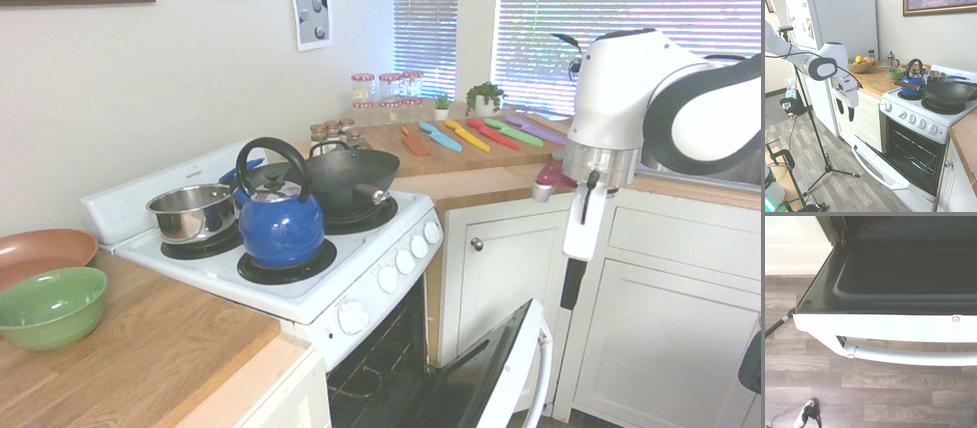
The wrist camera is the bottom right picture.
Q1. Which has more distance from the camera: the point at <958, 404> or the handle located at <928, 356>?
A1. The point at <958, 404>

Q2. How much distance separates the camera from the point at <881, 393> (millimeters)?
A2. About 1089 mm

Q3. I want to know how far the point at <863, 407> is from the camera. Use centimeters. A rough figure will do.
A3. About 109 cm

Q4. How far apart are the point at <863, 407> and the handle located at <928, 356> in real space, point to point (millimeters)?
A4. About 717 mm

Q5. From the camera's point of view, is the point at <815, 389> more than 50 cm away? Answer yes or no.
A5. Yes

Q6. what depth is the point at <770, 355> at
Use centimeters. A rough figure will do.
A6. About 111 cm

